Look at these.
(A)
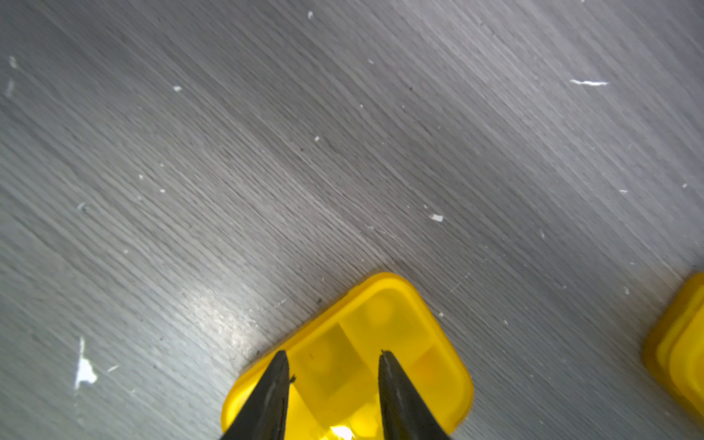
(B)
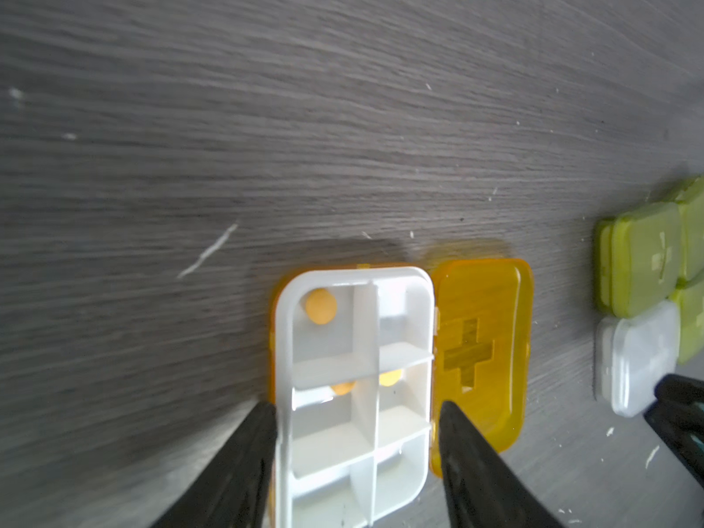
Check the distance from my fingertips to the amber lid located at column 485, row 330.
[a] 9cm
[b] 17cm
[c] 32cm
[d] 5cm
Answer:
a
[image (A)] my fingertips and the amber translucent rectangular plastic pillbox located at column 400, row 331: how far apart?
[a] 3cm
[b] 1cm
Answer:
a
